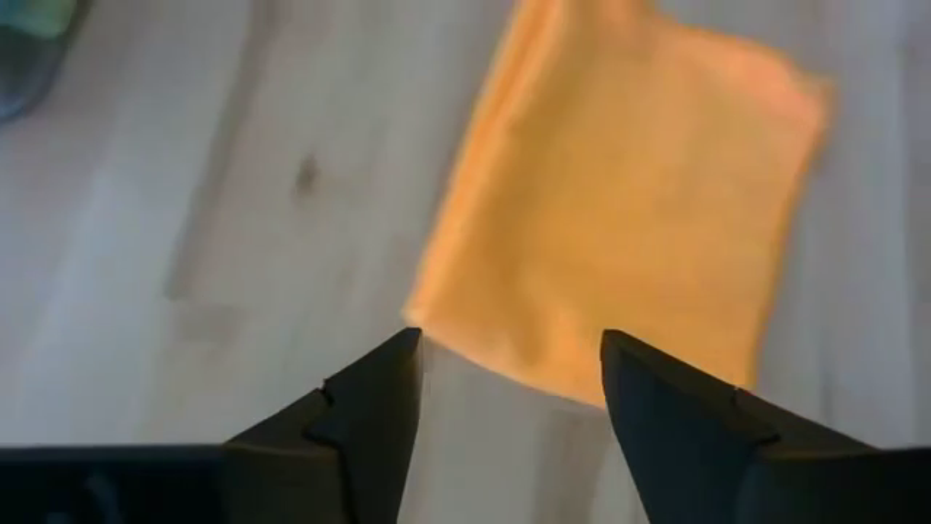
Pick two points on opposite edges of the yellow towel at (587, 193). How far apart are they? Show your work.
True size ≈ 16.4 cm
Edges: (462, 150), (778, 260)
Apparent size = √((778 - 462)² + (260 - 150)²) = 335 px
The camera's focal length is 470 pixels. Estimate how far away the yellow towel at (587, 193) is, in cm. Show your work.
Depth = focal length × true size / apparent size = 470 × 16.4 / 335 = 23.0 cm
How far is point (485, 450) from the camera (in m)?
0.204
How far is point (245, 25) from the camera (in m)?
0.233
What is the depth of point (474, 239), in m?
0.202
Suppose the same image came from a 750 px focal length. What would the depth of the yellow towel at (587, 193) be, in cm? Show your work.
Depth = focal length × true size / apparent size = 750 × 16.4 / 335 = 36.7 cm
